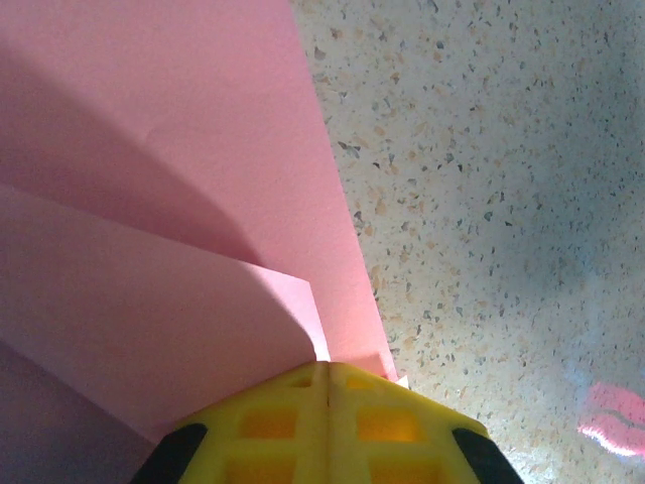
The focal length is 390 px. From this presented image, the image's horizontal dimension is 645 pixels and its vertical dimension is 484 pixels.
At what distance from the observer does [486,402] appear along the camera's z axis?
0.441 feet

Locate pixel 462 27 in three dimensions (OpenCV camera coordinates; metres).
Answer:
(0.042, -0.064, 0.116)

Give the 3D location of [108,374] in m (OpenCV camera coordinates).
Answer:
(-0.037, 0.023, 0.066)

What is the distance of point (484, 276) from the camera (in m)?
0.129

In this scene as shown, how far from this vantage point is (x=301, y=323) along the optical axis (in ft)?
0.289

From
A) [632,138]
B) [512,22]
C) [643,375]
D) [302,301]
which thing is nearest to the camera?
[302,301]

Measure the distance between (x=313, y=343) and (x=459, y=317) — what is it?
0.056 meters

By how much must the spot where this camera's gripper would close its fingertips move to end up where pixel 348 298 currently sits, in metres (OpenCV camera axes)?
(0.005, -0.020, 0.005)

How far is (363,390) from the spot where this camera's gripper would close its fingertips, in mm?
19

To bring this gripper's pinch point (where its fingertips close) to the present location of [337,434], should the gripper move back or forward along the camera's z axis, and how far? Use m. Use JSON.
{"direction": "back", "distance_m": 0.032}

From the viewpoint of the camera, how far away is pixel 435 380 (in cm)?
11.9

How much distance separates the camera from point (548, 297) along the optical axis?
0.506 ft

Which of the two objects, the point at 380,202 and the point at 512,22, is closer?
the point at 380,202

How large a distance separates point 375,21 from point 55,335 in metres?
0.096

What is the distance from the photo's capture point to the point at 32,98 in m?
0.060

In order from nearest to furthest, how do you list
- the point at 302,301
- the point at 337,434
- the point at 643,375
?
the point at 337,434 → the point at 302,301 → the point at 643,375

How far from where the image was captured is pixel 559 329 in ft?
0.526

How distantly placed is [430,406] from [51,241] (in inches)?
2.72

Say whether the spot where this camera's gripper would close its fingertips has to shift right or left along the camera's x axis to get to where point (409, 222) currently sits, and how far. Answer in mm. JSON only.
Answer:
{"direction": "right", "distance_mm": 23}

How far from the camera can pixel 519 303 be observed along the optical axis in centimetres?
14.2

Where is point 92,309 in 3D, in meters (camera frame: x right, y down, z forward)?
(-0.038, 0.011, 0.064)

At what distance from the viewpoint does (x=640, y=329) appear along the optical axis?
0.211 metres

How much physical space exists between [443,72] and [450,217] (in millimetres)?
42

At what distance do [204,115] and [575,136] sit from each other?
152 millimetres

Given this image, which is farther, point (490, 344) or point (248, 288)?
point (490, 344)

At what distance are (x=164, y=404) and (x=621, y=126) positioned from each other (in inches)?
8.58

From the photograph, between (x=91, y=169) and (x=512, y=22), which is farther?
(x=512, y=22)
